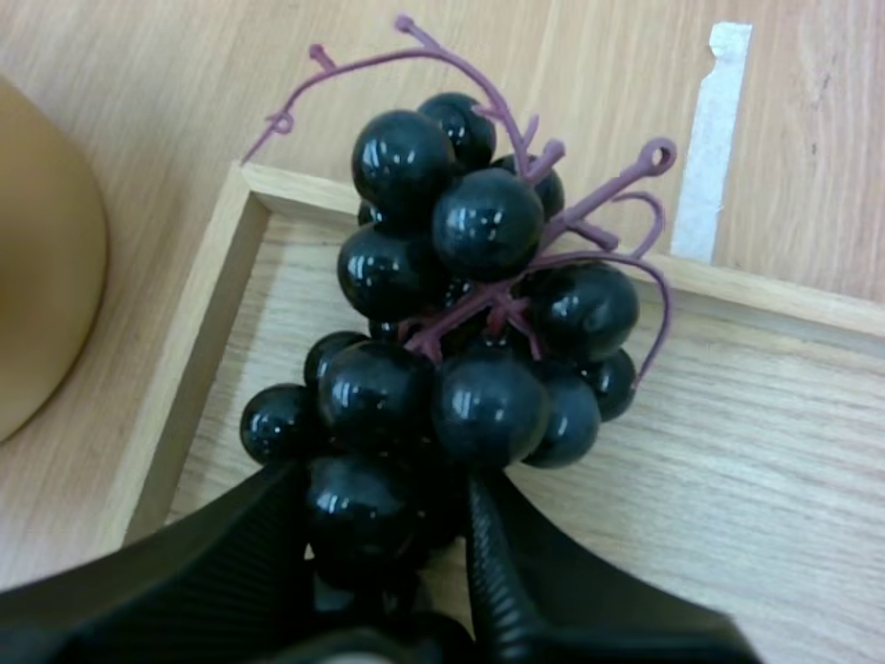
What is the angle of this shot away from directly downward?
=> Around 13 degrees
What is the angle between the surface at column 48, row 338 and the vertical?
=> Around 12 degrees
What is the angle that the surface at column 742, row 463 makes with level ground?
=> Around 1 degree
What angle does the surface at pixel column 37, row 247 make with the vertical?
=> Around 10 degrees
